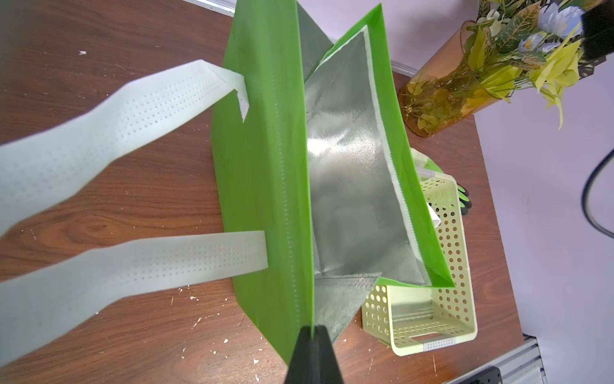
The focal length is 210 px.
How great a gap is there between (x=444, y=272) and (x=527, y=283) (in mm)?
711

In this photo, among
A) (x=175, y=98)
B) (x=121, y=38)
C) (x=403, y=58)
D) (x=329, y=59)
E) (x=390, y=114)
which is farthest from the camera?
(x=403, y=58)

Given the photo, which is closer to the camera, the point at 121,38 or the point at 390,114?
the point at 390,114

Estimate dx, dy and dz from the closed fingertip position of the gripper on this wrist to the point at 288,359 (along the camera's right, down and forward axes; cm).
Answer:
(-1.2, 4.1, 4.2)

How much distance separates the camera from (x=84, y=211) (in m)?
0.273

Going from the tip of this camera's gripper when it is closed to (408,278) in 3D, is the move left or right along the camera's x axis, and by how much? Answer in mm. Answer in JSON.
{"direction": "right", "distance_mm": 88}

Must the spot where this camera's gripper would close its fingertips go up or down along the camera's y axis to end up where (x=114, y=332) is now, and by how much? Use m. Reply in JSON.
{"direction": "down", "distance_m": 0.093}

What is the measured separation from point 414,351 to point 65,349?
0.457 meters

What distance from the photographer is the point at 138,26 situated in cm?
34.6

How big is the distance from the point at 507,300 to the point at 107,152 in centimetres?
87.3

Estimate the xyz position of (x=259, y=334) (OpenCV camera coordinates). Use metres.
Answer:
(-0.072, 0.182, 0.328)

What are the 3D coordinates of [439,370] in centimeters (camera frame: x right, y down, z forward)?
(28.1, 32.4, 45.6)

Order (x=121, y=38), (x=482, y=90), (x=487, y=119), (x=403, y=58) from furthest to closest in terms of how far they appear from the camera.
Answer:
(x=487, y=119), (x=403, y=58), (x=482, y=90), (x=121, y=38)

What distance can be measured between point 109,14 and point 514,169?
1.000 m

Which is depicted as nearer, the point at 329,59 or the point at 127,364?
the point at 329,59

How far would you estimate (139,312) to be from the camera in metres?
0.276

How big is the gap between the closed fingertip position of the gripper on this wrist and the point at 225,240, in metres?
0.067

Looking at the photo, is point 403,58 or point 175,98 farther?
point 403,58

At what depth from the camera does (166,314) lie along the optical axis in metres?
0.287

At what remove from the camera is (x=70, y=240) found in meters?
0.262

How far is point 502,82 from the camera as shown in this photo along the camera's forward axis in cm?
39.9

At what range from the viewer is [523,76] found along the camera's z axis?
0.367 meters

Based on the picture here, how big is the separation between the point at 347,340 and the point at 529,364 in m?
0.592

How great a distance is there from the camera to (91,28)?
1.043 ft

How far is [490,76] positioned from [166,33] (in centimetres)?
58.6

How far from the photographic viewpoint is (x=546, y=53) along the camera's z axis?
1.121 ft

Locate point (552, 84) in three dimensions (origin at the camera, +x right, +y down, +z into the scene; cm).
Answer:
(39.2, -18.4, 34.3)
